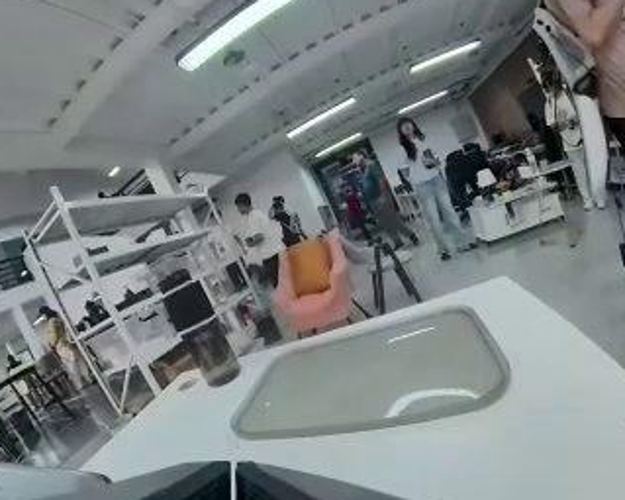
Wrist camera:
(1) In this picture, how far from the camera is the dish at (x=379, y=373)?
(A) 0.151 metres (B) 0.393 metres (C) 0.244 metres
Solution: (B)
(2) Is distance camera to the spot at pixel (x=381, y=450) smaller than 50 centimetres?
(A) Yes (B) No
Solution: (A)
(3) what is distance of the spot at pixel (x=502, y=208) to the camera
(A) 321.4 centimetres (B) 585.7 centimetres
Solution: (A)
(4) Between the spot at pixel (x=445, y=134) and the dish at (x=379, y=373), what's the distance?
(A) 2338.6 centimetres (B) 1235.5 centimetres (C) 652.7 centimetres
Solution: (C)
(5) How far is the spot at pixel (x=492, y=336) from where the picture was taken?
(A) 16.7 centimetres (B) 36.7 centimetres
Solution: (B)
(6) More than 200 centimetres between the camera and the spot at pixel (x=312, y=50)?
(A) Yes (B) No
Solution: (A)
